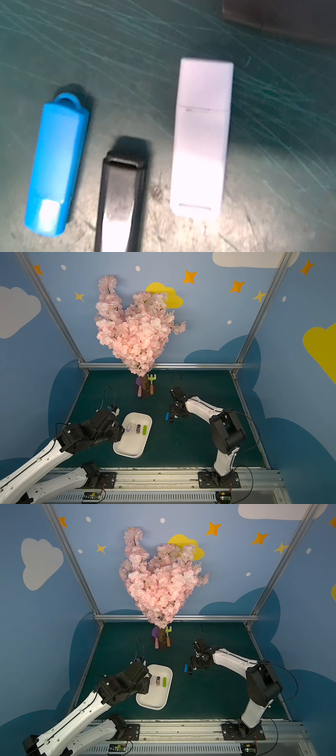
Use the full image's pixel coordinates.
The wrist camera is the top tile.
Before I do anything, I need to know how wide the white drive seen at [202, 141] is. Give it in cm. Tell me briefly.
To fit around the white drive seen at [202, 141], the fingers should spread 2.1 cm.
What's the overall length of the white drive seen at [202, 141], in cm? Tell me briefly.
Lengthwise, the white drive seen at [202, 141] comes in at around 5.7 cm.
